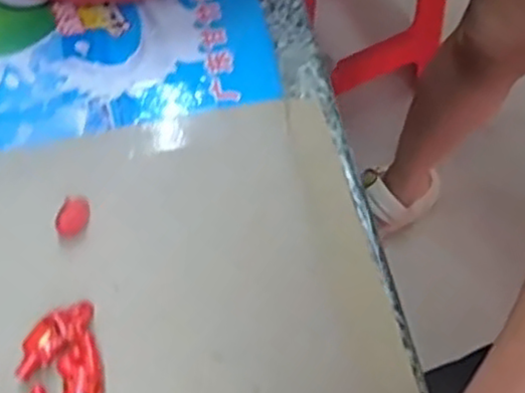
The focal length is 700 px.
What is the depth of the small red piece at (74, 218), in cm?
34.7
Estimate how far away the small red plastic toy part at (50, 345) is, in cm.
31.6
